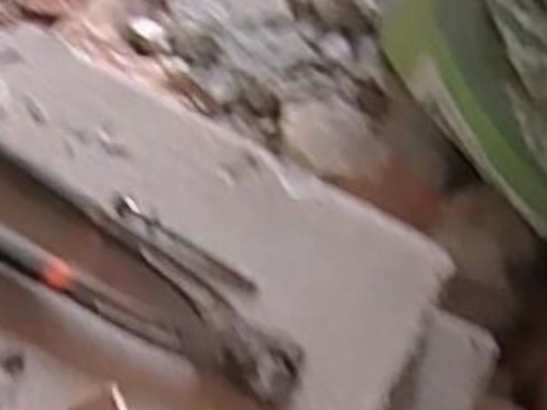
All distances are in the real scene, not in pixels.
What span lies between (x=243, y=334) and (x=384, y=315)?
62 millimetres

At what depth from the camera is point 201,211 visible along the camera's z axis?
0.45 meters

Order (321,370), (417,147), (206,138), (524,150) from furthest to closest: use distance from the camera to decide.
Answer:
1. (417,147)
2. (524,150)
3. (206,138)
4. (321,370)

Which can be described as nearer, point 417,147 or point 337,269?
point 337,269

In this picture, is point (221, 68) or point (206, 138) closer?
point (206, 138)

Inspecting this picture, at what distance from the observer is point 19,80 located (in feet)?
1.57

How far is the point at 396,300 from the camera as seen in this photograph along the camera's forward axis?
43.7 cm

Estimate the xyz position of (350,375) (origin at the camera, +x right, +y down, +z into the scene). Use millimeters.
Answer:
(32, 70, 420)

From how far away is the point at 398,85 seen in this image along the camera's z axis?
72.2 cm

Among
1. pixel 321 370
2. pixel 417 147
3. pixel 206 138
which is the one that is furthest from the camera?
pixel 417 147

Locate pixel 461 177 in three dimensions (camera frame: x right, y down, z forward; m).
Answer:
(0.130, -0.019, 0.711)

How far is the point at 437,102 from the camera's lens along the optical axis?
0.68 meters

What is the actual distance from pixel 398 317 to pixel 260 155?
9.7 cm

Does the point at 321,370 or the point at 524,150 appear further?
the point at 524,150

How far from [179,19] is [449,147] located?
230mm

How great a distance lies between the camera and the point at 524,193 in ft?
2.05

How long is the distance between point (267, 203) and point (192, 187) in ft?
0.11

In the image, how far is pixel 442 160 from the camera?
2.349ft

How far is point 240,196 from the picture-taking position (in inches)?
18.02

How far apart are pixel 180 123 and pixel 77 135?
49 millimetres

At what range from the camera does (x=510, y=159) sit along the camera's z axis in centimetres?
62.1

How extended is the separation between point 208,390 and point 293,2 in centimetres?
44.1

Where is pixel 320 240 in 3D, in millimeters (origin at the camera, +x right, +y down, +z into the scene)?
(20, 16, 449)
